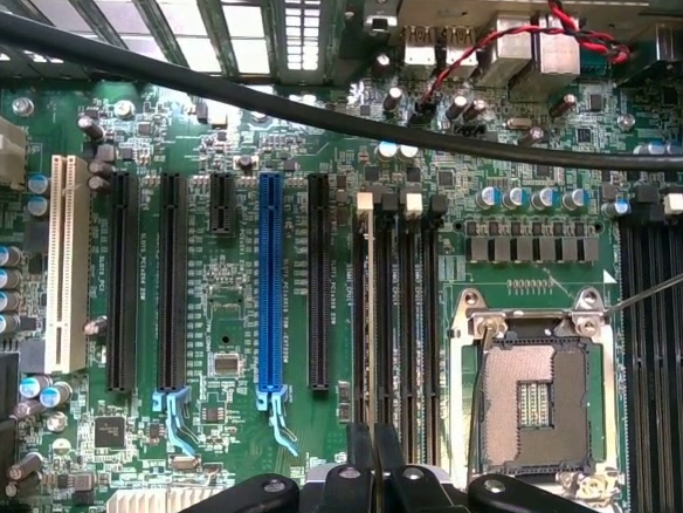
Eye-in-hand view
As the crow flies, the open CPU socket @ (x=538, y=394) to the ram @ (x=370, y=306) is 86 mm.
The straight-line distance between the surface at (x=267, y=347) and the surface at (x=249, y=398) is 26 mm.
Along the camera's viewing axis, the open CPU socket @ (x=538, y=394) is 204 mm out.
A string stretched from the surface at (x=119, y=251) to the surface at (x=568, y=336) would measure 200 mm.
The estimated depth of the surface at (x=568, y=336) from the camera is 208 mm.
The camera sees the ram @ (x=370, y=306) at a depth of 197 mm.
